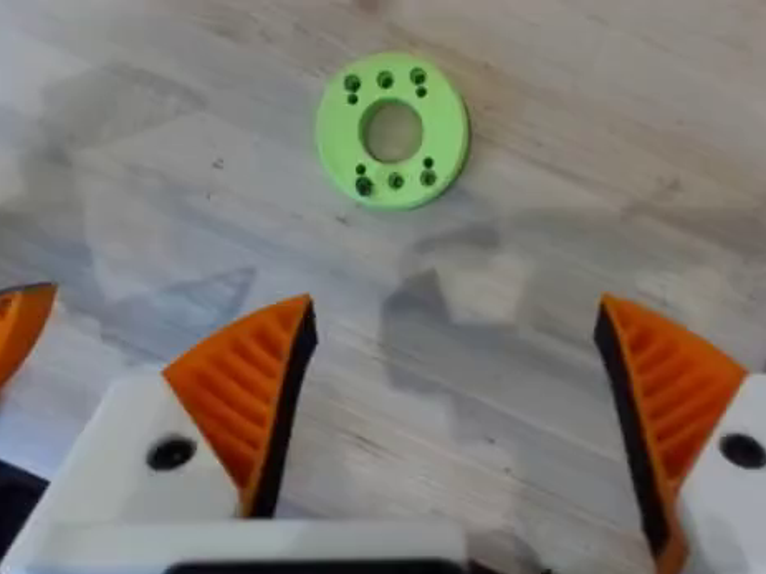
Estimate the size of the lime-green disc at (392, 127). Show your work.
Actual size ~ 8.9 cm
Edge pixels: (392, 53), (392, 209)
Apparent size = 209 - 53 = 156 px
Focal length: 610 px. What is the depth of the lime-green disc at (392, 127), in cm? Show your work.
Depth = focal length * actual size / apparent size = 610 * 8.9 / 156 = 34.8 cm
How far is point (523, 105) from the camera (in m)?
0.364
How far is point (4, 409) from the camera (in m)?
0.416
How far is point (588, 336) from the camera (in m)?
0.376
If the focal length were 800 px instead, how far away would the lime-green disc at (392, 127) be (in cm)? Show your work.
Depth = focal length * actual size / apparent size = 800 * 8.9 / 156 = 45.6 cm
